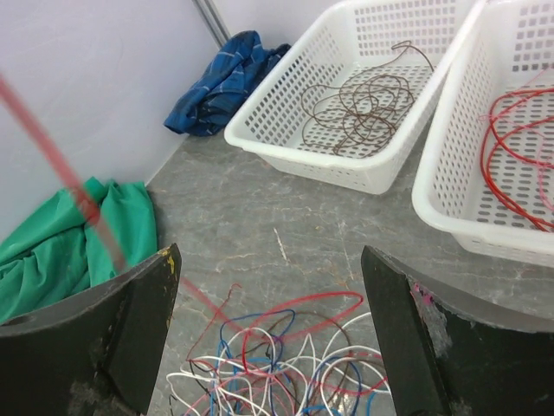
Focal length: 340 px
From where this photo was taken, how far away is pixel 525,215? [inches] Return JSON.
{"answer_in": 13.5}

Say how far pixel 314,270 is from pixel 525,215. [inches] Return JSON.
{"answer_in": 9.1}

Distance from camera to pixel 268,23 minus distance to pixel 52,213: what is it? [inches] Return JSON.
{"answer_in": 4.9}

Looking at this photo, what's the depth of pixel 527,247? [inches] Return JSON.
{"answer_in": 9.4}

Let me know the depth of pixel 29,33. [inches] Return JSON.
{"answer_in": 22.0}

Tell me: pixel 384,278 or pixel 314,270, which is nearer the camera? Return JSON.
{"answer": "pixel 384,278"}

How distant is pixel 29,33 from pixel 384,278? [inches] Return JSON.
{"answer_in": 27.7}

